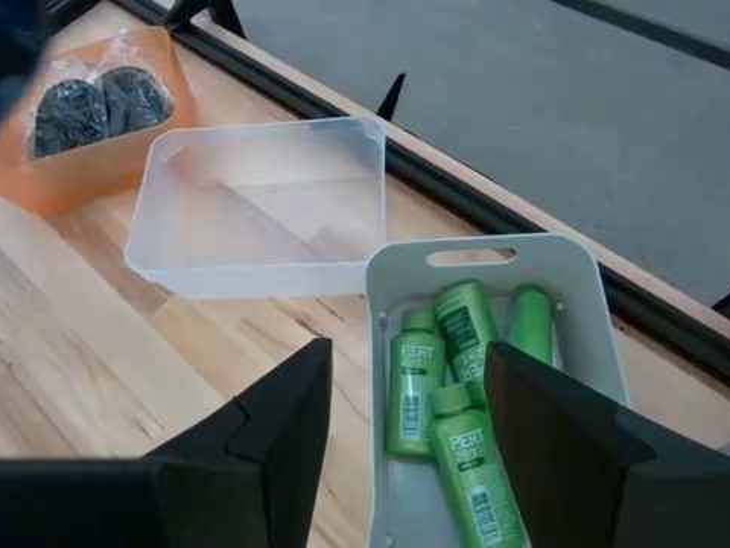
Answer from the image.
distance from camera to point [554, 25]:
1683 mm
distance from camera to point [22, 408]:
376 mm
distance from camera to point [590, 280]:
297 mm
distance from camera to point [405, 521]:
314 mm
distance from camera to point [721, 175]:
1358 mm
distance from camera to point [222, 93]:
502 mm
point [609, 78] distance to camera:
1552 mm
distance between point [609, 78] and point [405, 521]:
1636 mm
